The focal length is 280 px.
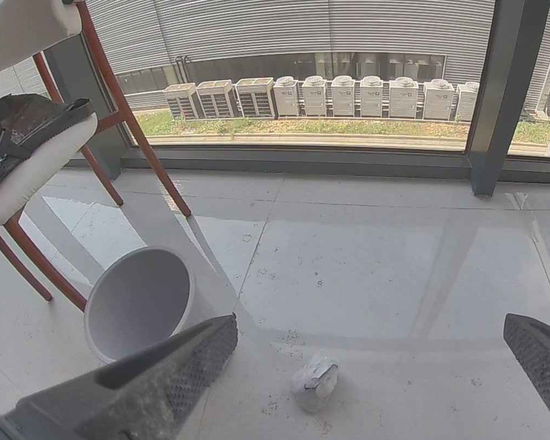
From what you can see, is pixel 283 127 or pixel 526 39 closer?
pixel 526 39

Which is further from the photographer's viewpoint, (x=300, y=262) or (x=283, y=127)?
(x=283, y=127)

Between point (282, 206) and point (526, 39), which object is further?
point (282, 206)

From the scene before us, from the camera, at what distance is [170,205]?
1.045 meters

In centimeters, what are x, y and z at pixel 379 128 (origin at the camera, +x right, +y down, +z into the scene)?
(34.2, -31.0, 88.3)

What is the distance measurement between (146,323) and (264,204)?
0.496 meters

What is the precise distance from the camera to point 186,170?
1.178 m

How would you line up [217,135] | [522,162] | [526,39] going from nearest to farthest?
[526,39] → [522,162] → [217,135]

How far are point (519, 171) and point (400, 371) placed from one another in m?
0.759

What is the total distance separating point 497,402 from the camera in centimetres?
39.6

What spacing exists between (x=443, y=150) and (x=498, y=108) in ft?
1.028

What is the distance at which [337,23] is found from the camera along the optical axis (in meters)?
0.675

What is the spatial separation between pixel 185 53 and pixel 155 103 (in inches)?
11.38

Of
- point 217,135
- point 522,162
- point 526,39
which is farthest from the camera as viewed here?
point 217,135

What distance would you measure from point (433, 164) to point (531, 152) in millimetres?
390

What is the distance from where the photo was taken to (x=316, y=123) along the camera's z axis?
37.60 inches

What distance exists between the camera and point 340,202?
34.27 inches

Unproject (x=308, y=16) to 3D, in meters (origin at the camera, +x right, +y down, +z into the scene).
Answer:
(0.060, -0.574, 0.689)

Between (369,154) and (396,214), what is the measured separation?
0.256m

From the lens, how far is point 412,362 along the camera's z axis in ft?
1.684

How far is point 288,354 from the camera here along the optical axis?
1.993 feet

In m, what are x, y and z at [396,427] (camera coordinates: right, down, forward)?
(0.195, 0.403, 0.445)

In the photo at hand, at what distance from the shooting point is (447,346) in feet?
1.663
